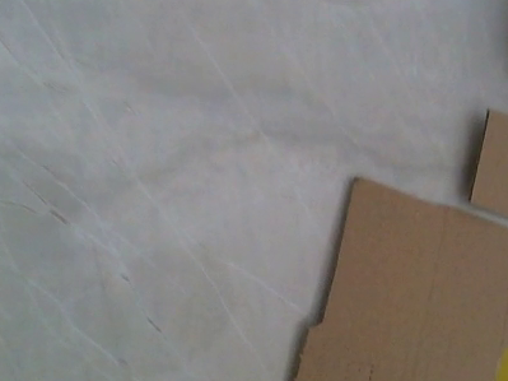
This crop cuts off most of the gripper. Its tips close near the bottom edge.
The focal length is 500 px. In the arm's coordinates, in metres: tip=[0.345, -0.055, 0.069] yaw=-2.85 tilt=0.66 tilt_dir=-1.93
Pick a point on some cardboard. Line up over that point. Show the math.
Cardboard: pixel (438, 286)
Going straight down, the gripper lands at: (164, 323)
Gap right in the picture ≈ 0.100 m
Gap up in the picture ≈ 0.003 m
Picture right, in the arm's axes = (cos(yaw), sin(yaw)) = (cos(-2.85), sin(-2.85)) = (-0.958, -0.287)
Picture up, in the arm's axes = (-sin(yaw), cos(yaw)) = (0.287, -0.958)
Move = gap right × picture right + gap up × picture up = 0.100 × (-0.958, -0.287) + 0.003 × (0.287, -0.958) = (-0.095, -0.032) m
New position = tip + move = (0.345, -0.055) + (-0.095, -0.032) = (0.250, -0.087) m
Distance to move = √((-0.095)² + (-0.032)²) = 0.100 m
Already lined up (within 0.02 m)? 0.100 ≥ 0.02, so no
